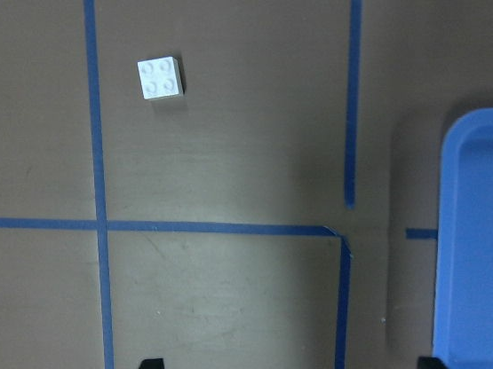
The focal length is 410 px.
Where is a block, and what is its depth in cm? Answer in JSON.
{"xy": [161, 80], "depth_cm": 31.7}
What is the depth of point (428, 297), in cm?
33.8
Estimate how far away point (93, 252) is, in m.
0.34
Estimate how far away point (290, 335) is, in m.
0.35
